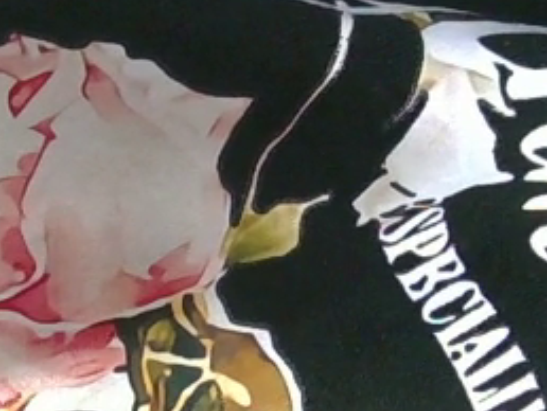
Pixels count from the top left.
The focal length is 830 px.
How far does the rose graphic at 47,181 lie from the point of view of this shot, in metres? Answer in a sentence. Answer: The range from the camera to the rose graphic at 47,181 is 0.108 metres.
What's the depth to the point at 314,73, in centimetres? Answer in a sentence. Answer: The point at 314,73 is at a depth of 11.3 centimetres.
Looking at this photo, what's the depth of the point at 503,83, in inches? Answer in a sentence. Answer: The camera is separated from the point at 503,83 by 4.8 inches.
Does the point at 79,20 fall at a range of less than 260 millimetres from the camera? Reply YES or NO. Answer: YES
